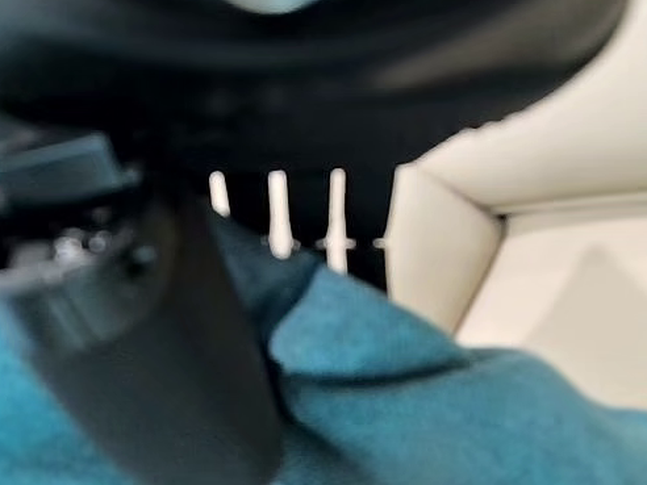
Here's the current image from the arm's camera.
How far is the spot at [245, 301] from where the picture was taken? I'd say 87 millimetres.
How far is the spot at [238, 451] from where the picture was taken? I'd say 81 millimetres.
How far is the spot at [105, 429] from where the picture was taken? I'd say 69 millimetres.
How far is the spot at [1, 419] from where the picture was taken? I'd say 73 millimetres.
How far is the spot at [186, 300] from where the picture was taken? I'd say 65 millimetres.
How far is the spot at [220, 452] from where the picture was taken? I'd say 80 millimetres.
